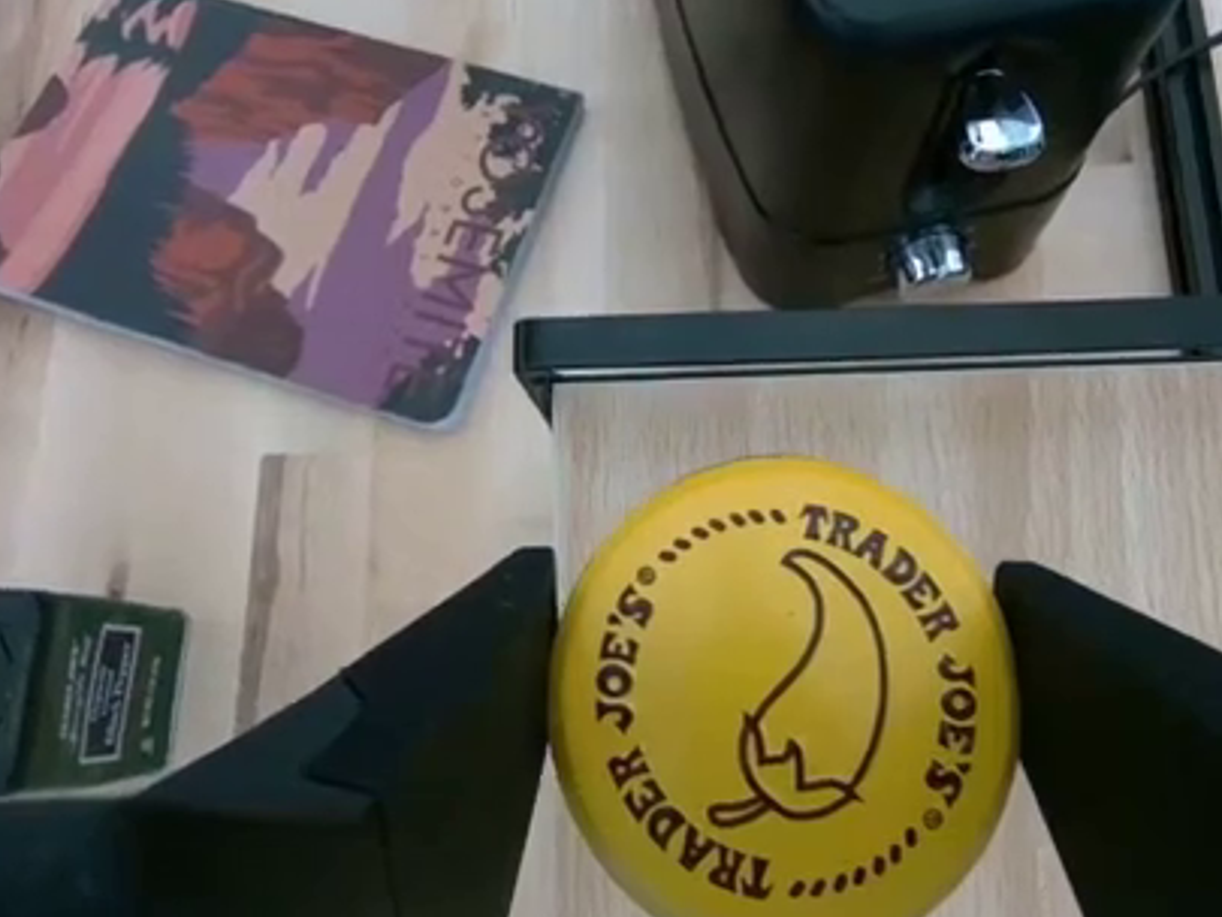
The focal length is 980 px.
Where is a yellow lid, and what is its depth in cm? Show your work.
Pixel: (782, 665)
Endpoints: (553, 708), (1015, 708)
Span in the image = 1015 - 553 = 462 px
Real span ~ 4.6 cm
Distance from the camera = focal length * real span / span in the image = 980 * 4.6 / 462 = 9.8 cm
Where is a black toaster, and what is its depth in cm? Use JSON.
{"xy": [909, 22], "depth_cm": 24.2}
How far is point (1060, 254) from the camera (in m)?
0.391
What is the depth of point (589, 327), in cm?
19.5
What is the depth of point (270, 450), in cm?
37.5
